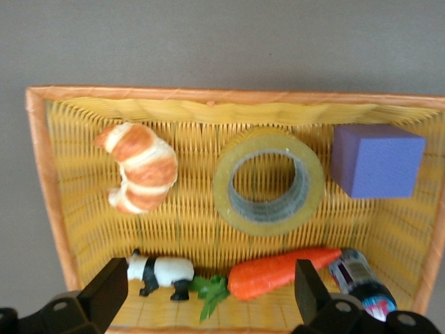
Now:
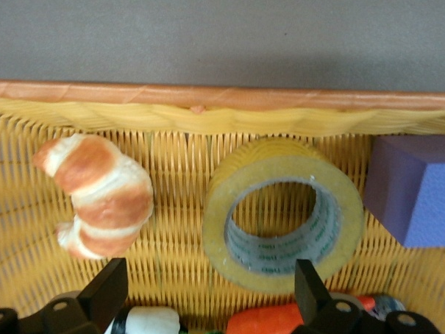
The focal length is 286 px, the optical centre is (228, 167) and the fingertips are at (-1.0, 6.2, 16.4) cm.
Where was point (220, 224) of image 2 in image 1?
[225, 183]
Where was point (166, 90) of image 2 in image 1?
[192, 91]
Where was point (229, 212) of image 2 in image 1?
[231, 175]
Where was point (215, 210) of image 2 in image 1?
[221, 173]
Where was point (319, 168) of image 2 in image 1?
[292, 144]
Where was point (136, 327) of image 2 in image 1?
[162, 269]
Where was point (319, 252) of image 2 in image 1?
[295, 206]
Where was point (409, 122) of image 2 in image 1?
[355, 114]
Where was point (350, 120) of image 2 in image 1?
[313, 112]
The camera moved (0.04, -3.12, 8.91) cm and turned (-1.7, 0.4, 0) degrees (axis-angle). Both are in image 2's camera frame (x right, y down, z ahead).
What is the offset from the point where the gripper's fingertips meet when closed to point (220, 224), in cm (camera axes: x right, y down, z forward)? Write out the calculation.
In image 1: (225, 183)
Lens distortion: small
Corrected for the turn = (225, 183) rotated by (1.7, -0.4, 0) degrees = (223, 175)
Parallax in y = 175 - 224 = -49 px
Pixels from centre = 175 - 167 = 8 px
Depth = (focal length × move down - pixels from centre × move ahead) / parallax = (286 × (-3.12) - 8 × 8.91) / (-49) = (-892.32 - 71.28) / (-49) = -963.6 / (-49) = 19.7 cm
Right of the camera = (x - centre x) × depth / focal length = (220 - 228) × 19.7 / 286 = -0.6 cm
Down from the camera = (y - centre y) × depth / focal length = (224 - 167) × 19.7 / 286 = 3.9 cm
From the fingertips = (right, down, depth) - fingertips = (-0.6, 3.9, 19.7) - (-1.0, 6.2, 16.4) = (0.4, -2.3, 3.3) cm
Would closing now pinch that exact spot? no
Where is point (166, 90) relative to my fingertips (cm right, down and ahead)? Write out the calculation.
In image 1: (192, 91)
Lens distortion: small
Corrected for the turn = (192, 91) rotated by (1.7, -0.4, 0) degrees = (190, 82)
Parallax in x = 190 - 166 = 24 px
Pixels from centre = 190 - 228 = -38 px
Depth = (focal length × move right - pixels from centre × move ahead) / parallax = (286 × 0.04 - (-38) × 8.91) / 24 = (11.44 - (-338.58)) / 24 = 350.02 / 24 = 14.6 cm
Right of the camera = (x - centre x) × depth / focal length = (166 - 228) × 14.6 / 286 = -3.2 cm
Down from the camera = (y - centre y) × depth / focal length = (90 - 167) × 14.6 / 286 = -3.9 cm
From the fingertips = (right, down, depth) - fingertips = (-3.2, -3.9, 14.6) - (-1.0, 6.2, 16.4) = (-2.2, -10.1, -1.8) cm
Would closing now pinch that exact spot? no
